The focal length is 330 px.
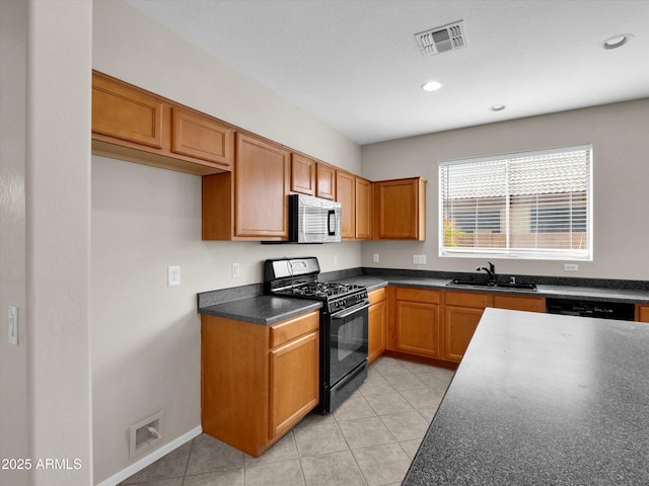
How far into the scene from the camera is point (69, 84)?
111cm

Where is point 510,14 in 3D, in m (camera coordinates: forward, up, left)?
(1.97, 1.38, -1.12)

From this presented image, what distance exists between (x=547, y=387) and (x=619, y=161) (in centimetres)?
341

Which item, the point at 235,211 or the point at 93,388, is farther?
the point at 235,211

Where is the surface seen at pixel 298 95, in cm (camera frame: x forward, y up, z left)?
(309, 140, 24)

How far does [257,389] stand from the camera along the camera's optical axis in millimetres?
2080

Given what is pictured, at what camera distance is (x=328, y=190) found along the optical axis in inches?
130

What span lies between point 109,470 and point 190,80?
2462 millimetres

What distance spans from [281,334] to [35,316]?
4.38 ft

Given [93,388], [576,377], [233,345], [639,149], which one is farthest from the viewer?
[639,149]

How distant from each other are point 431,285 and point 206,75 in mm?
2892

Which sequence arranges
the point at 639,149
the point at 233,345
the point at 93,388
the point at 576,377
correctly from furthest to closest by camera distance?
1. the point at 639,149
2. the point at 233,345
3. the point at 93,388
4. the point at 576,377

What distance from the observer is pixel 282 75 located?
2.71 meters

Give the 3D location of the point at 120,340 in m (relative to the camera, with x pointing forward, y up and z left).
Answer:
(1.89, -0.57, 1.18)

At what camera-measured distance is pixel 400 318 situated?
12.3ft

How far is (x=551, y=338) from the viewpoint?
1475 mm

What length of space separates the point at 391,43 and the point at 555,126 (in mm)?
2354

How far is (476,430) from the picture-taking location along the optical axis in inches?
29.7

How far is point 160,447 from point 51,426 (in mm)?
1272

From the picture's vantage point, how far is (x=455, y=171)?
4.09m

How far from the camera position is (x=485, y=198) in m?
3.93
